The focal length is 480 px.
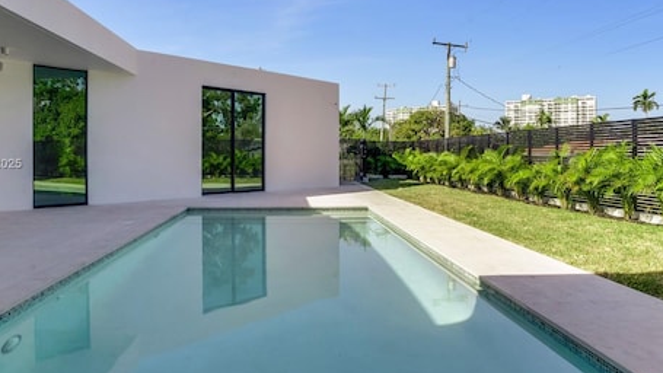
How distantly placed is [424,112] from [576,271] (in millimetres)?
37804

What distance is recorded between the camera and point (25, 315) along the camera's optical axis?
347 centimetres

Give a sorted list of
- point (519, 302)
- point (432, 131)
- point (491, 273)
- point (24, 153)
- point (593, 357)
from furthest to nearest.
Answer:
point (432, 131), point (24, 153), point (491, 273), point (519, 302), point (593, 357)

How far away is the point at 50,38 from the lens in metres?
6.57

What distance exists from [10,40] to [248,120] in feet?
20.1

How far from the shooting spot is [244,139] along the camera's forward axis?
12.1 metres

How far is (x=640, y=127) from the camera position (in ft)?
27.4

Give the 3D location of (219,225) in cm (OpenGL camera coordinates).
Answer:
(-198, -67, -828)

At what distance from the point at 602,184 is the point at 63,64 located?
9.93m

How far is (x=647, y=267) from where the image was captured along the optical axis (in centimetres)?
495

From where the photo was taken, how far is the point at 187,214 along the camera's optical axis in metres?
9.04

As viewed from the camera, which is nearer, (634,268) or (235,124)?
(634,268)

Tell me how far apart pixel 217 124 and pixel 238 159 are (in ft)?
3.55

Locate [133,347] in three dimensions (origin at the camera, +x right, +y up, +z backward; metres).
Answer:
(-1.36, -1.10, -3.22)

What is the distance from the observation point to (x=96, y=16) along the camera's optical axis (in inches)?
326

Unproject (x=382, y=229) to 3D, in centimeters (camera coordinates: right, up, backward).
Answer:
(84, -71, -807)

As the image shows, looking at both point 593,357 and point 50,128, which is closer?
point 593,357

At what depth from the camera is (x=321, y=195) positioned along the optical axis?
11914 millimetres

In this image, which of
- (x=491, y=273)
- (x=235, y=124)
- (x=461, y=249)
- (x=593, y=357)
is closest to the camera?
(x=593, y=357)

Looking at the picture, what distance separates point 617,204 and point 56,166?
10254mm

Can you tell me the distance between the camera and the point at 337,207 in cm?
990

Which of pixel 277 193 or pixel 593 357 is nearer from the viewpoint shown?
pixel 593 357

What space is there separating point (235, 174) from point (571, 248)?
824 cm
